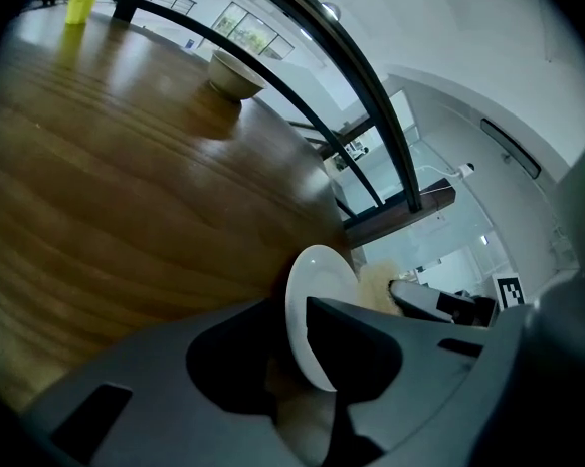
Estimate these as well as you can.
- viewer distance to the surface at (281, 183): 20 cm.
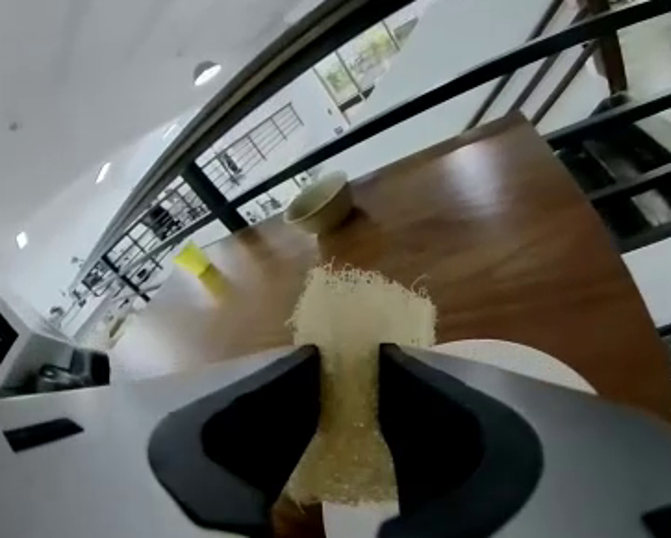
- viewer distance to the surface at (536, 247): 19 cm.
